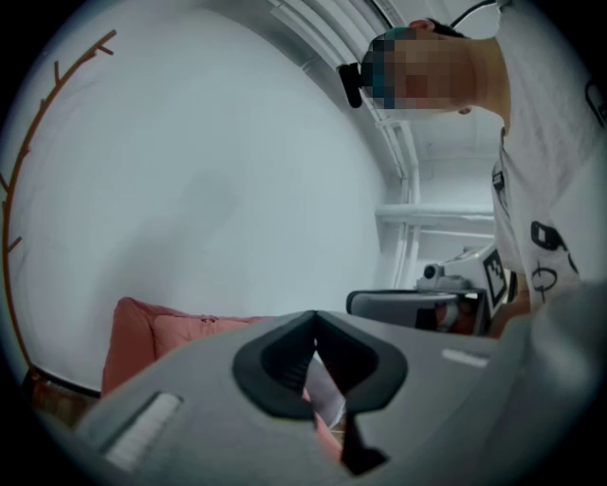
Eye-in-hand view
Who's farther from the camera here, point (283, 193) or the plain white wall at (189, 189)? Answer: point (283, 193)
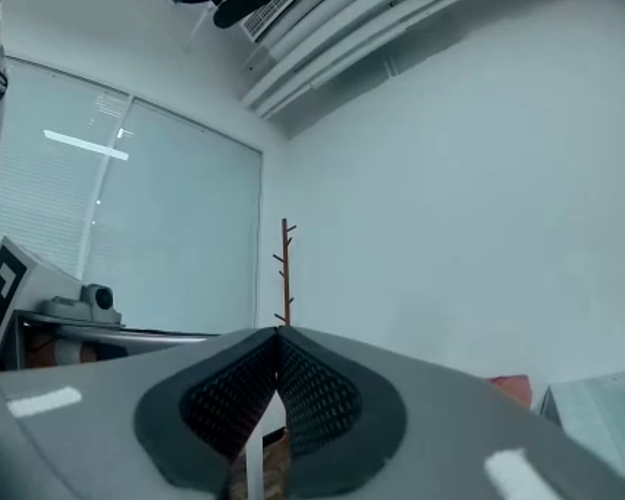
Who's farther from the camera here, the thin coat stand at (285, 270) or point (172, 267)? Answer: thin coat stand at (285, 270)
